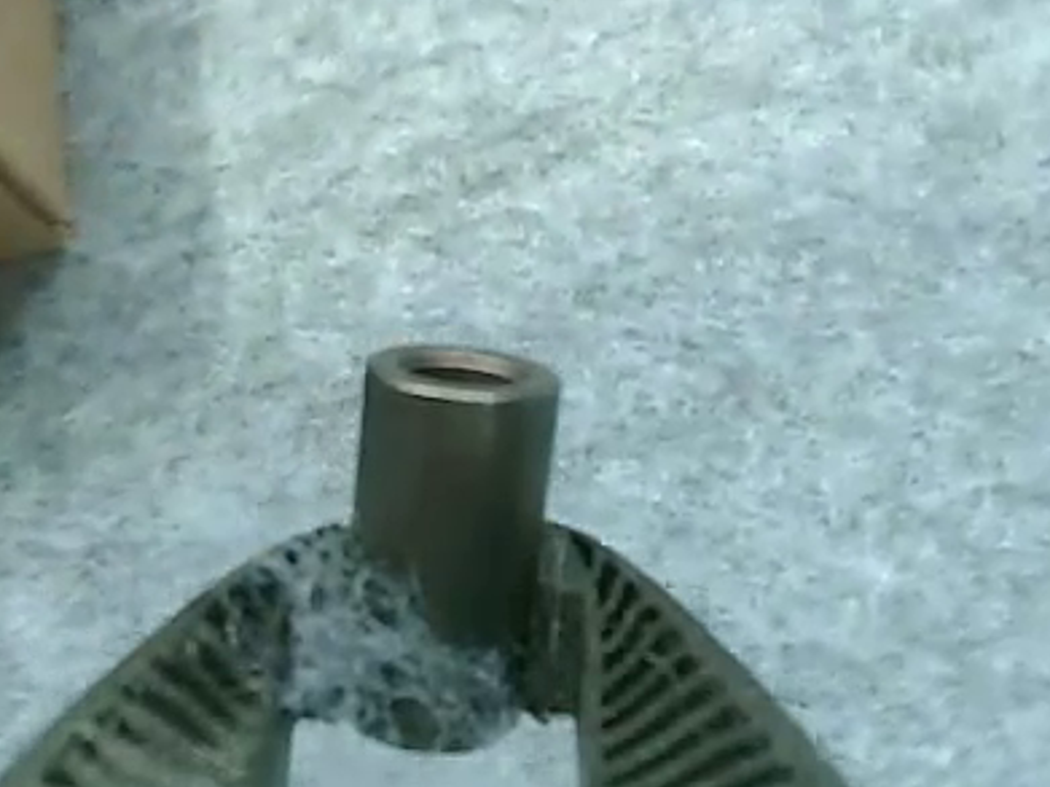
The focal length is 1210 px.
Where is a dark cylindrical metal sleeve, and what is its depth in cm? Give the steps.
Location: (457, 431)
Endpoints: (354, 486), (544, 505)
Size in pixels = sqrt((544 - 354)**2 + (505 - 486)**2) = 191 px
Actual size ~ 1.7 cm
Depth = focal length * actual size / size in pixels = 1210 * 1.7 / 191 = 10.8 cm
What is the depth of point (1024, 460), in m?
0.162
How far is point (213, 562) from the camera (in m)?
0.164
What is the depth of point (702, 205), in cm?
17.5
